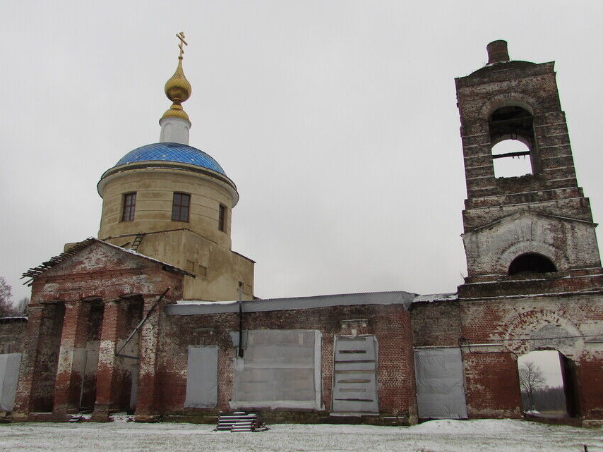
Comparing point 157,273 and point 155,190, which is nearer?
point 157,273

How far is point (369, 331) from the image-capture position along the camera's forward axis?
15.4m

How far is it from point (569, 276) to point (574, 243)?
113 centimetres

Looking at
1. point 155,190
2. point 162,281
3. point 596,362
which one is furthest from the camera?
point 155,190

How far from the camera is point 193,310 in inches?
685

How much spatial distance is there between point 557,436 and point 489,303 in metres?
4.70

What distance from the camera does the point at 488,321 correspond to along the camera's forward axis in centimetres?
1552

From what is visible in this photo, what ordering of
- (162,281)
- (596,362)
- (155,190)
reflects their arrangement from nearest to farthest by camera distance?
(596,362), (162,281), (155,190)

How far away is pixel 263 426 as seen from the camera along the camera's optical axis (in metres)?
14.4

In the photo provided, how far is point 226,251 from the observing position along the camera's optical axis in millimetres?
22466

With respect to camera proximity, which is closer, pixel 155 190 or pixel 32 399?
pixel 32 399

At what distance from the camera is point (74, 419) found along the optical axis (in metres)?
17.0

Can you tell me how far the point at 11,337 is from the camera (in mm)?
20794

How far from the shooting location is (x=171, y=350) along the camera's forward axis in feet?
56.5

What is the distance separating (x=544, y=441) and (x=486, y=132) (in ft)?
34.5

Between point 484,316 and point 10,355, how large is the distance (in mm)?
17079

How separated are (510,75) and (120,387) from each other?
16.7 meters

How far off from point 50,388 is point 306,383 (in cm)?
970

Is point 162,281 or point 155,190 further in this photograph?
point 155,190

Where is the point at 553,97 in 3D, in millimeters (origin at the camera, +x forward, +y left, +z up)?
(17642, -8228, 4207)

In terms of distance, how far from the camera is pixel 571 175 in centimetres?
1672

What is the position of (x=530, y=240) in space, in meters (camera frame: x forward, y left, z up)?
(16.34, -6.90, -0.42)

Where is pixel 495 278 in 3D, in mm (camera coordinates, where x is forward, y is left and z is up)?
(16208, -5782, -1557)
